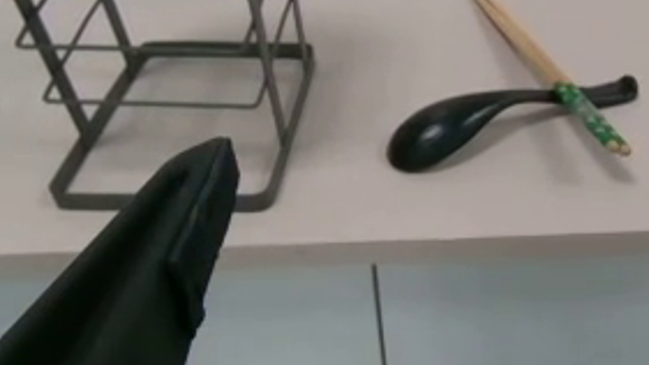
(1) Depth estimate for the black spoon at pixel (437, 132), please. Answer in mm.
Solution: approximately 412 mm
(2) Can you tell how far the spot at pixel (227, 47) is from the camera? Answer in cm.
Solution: approximately 53.2 cm
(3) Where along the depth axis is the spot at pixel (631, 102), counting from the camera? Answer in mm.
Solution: approximately 448 mm
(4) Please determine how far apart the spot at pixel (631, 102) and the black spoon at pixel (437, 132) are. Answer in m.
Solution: approximately 0.136 m
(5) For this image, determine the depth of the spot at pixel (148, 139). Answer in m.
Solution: approximately 0.467 m
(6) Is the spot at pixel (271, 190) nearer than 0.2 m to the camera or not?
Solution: no
